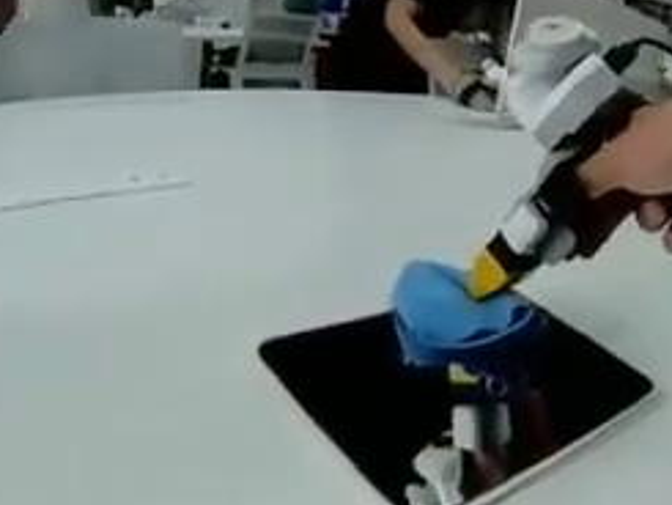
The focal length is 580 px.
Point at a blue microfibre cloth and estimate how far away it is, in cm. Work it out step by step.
Location: (445, 327)
Opposite edges: (392, 312), (540, 320)
Span in pixels = sqrt((540 - 392)**2 + (320 - 312)**2) = 148 px
Physical span ~ 10.3 cm
Depth = focal length * physical span / span in pixels = 580 * 10.3 / 148 = 40.4 cm
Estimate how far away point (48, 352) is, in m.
0.33
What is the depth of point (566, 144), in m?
0.33
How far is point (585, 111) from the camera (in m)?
0.31
